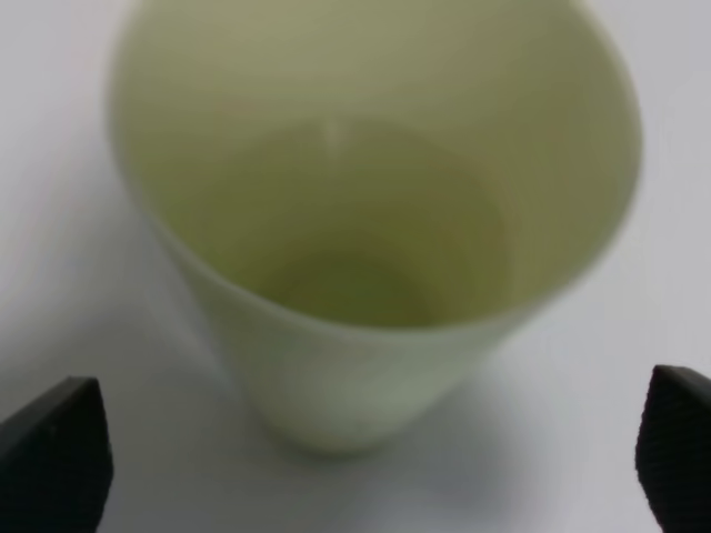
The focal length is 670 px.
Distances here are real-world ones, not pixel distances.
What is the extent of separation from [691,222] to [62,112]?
0.180 m

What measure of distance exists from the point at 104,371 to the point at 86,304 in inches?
0.71

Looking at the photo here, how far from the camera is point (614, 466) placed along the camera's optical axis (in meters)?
0.162

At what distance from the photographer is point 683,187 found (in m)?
0.199

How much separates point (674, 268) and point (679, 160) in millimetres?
37

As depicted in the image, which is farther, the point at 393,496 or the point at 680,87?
the point at 680,87

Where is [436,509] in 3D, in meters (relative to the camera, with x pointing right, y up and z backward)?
(0.018, -0.055, -0.155)

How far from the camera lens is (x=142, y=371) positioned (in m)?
0.162

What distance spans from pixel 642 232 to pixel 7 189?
0.565 ft

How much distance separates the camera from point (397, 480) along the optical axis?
157 millimetres

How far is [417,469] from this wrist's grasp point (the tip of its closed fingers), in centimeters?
4.3

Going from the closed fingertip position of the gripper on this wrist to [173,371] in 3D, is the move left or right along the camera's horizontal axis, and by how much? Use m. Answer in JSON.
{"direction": "left", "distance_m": 0.046}

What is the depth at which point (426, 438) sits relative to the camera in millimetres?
162

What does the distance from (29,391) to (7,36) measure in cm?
11.1

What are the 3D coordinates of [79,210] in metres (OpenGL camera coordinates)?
(-0.073, 0.015, -0.179)

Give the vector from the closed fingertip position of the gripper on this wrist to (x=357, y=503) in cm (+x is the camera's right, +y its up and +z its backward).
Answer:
(-0.3, -2.4, -3.4)

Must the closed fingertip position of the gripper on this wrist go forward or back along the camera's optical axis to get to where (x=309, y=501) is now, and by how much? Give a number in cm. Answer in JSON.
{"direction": "forward", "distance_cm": 3.3}

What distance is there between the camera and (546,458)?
0.531 feet

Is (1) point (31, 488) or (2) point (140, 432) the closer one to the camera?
(1) point (31, 488)

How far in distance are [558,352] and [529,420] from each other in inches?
0.77

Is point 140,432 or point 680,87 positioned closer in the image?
point 140,432

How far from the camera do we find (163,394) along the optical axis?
160mm

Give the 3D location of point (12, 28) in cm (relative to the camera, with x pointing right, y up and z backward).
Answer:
(-10.3, 7.2, -20.4)

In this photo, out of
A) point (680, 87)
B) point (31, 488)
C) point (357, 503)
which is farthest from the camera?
point (680, 87)

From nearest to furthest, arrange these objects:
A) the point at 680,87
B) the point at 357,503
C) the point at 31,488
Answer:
the point at 31,488 < the point at 357,503 < the point at 680,87

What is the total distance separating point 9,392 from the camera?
158 millimetres

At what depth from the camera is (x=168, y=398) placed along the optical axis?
6.28 inches
